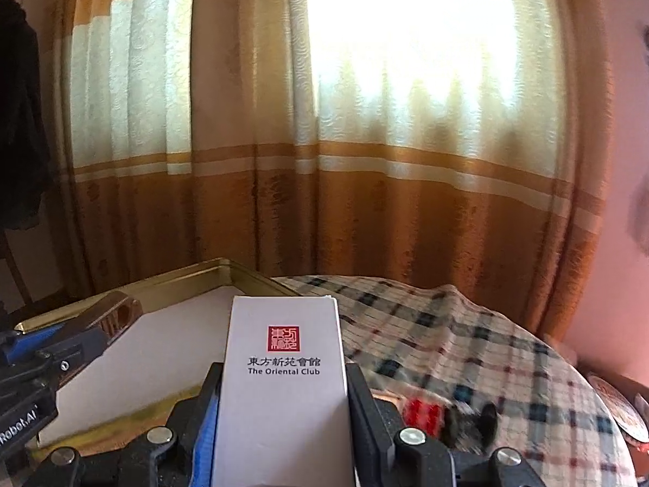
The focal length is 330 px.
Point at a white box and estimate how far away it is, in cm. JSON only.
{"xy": [283, 432], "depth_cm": 8.9}
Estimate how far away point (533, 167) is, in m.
0.48
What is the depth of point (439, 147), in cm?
58.5
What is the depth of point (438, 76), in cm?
52.1
